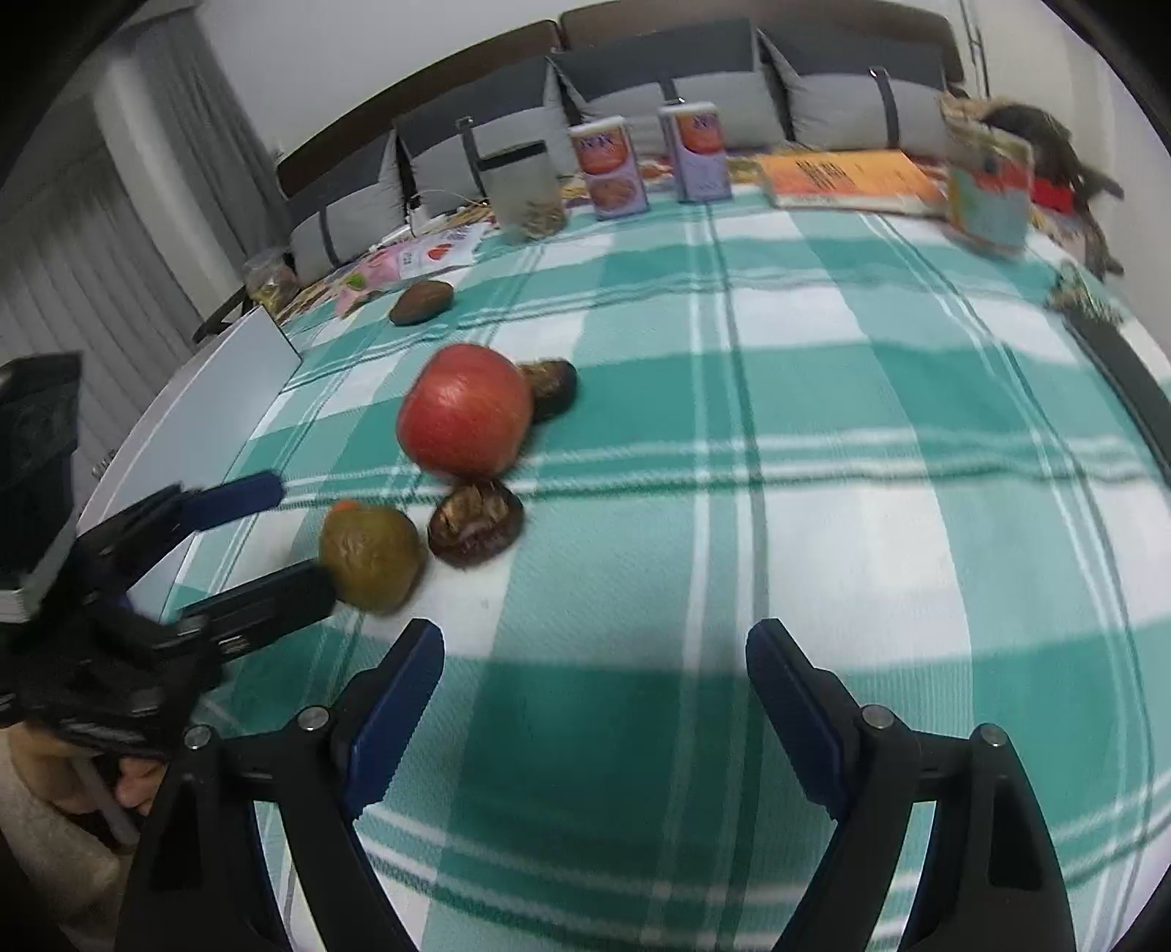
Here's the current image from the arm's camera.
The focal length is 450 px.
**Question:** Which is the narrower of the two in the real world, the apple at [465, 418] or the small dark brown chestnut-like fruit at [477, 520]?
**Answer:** the small dark brown chestnut-like fruit

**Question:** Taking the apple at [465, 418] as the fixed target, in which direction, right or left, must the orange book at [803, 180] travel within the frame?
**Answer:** left

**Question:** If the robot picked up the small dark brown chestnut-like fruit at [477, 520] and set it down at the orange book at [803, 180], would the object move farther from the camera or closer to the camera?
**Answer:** farther

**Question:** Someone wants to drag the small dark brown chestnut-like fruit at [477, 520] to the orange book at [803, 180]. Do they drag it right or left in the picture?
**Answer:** right

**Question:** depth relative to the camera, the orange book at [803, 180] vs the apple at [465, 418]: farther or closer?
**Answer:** farther

